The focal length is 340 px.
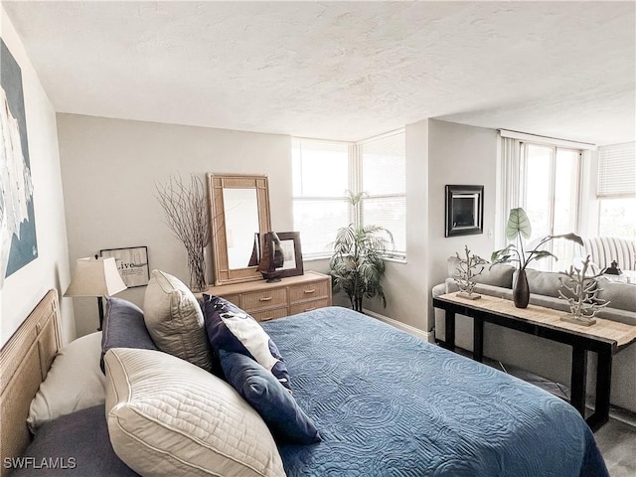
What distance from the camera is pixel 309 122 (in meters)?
3.60

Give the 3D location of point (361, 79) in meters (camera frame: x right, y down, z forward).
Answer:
(0.31, -1.15, 2.44)

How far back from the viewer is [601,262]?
510 cm

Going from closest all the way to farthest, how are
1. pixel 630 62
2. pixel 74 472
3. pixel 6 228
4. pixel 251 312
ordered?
pixel 74 472, pixel 6 228, pixel 630 62, pixel 251 312

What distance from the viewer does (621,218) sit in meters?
5.66

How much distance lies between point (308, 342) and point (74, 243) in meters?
2.41

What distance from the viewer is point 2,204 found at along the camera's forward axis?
1.17m

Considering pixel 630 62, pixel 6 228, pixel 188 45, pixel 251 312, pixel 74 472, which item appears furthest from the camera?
pixel 251 312

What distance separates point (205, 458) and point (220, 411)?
119mm

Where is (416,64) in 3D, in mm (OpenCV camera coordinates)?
(640, -1129, 2178)

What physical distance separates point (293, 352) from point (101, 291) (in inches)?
53.9

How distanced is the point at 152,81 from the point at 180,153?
122cm

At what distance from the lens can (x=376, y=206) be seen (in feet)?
15.0

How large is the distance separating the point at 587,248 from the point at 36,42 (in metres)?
6.73

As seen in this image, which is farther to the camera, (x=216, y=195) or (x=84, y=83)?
(x=216, y=195)

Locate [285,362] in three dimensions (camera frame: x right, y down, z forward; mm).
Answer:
(-182, 697, 1896)

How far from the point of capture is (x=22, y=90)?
1709 millimetres

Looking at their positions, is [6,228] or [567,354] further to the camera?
[567,354]

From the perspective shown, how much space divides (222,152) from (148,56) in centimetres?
180

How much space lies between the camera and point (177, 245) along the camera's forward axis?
3529mm

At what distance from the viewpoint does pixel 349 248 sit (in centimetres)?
439

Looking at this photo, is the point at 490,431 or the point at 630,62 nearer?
the point at 490,431

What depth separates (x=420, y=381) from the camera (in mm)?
1634
